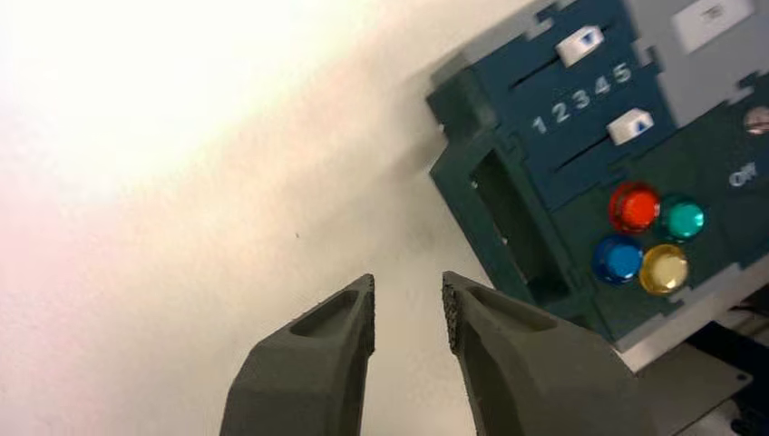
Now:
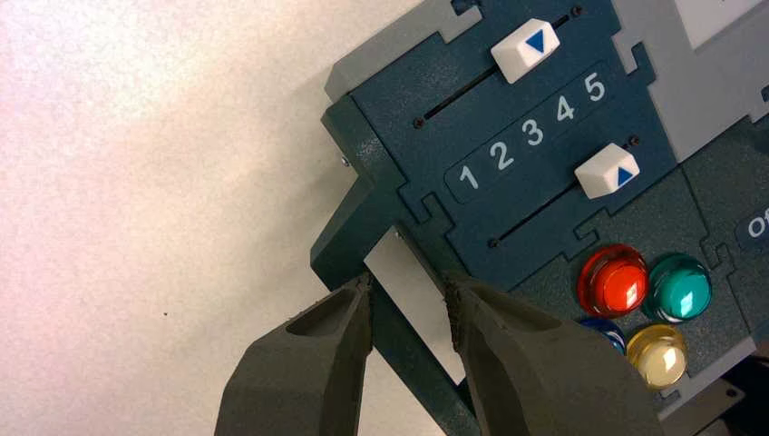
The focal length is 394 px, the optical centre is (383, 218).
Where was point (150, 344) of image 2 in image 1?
[289, 260]
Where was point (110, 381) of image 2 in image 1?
[259, 286]
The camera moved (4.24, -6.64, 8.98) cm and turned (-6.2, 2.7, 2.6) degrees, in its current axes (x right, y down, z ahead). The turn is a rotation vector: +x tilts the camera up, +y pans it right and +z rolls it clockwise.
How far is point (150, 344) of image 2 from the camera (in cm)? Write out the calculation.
In image 1: (289, 260)
Lens distortion: small
Corrected for the turn = (289, 260) rotated by (6.2, -2.7, -2.6) degrees = (271, 222)
Shift in y = 222 - 344 = -122 px
Pixels from centre = 222 - 218 = 4 px
Depth = (focal length * move down - pixels from centre * move ahead) / shift = (394 * (-6.64) - 4 * 8.98) / (-122) = (-2616.16 - 35.92) / (-122) = -2652.08 / (-122) = 21.7 cm
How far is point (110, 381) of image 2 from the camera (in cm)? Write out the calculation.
In image 1: (259, 286)
Lens distortion: small
Corrected for the turn = (259, 286) rotated by (6.2, -2.7, -2.6) degrees = (242, 249)
Shift in x = 242 - 110 = 132 px
Pixels from centre = 242 - 383 = -141 px
Depth = (focal length * move right - pixels from centre * move ahead) / shift = (394 * 4.24 - (-141) * 8.98) / 132 = (1670.56 - (-1266.18)) / 132 = 2936.74 / 132 = 22.2 cm
